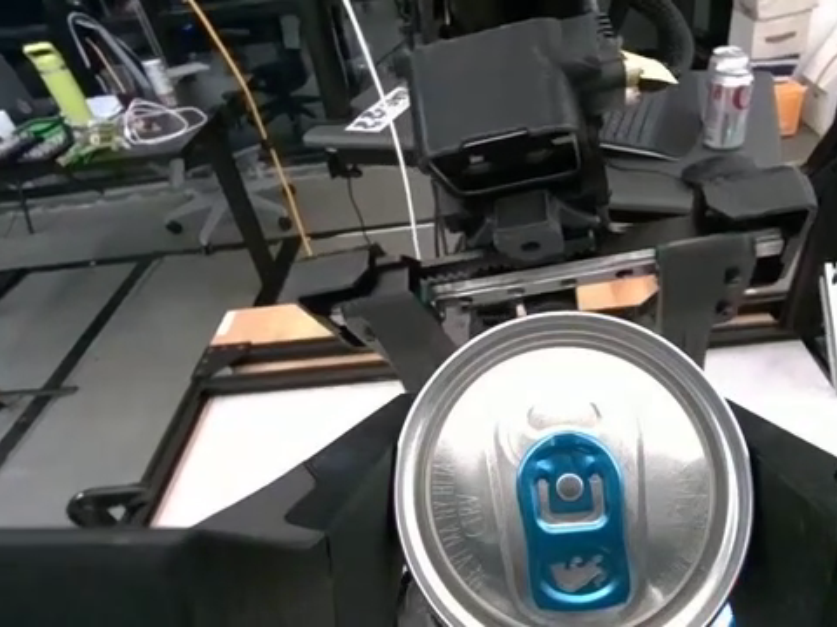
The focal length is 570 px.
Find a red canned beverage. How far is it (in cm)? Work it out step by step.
Position in the image: (731, 68)
Edge pixels: (724, 148), (733, 47)
Apparent size = √((733 − 724)² + (148 − 47)²) = 101 px
Actual size ≈ 16.0 cm
Depth = focal length × actual size / apparent size = 570 × 16.0 / 101 = 90.3 cm
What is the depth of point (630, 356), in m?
0.085
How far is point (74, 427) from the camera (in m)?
1.806
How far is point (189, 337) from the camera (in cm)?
211.6
